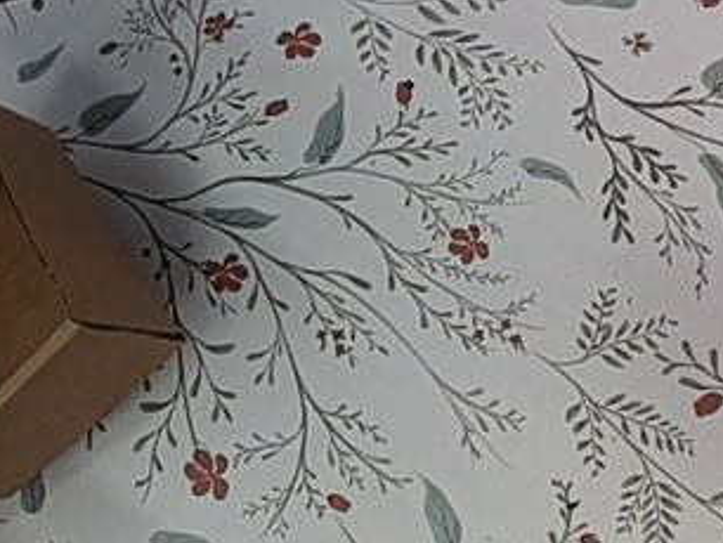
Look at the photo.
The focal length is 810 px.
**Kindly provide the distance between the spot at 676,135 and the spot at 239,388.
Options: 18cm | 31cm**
18cm

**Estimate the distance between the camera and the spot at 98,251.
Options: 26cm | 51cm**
26cm

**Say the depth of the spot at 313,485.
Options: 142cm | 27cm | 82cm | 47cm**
27cm

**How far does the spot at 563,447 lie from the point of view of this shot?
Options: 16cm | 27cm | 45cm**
27cm

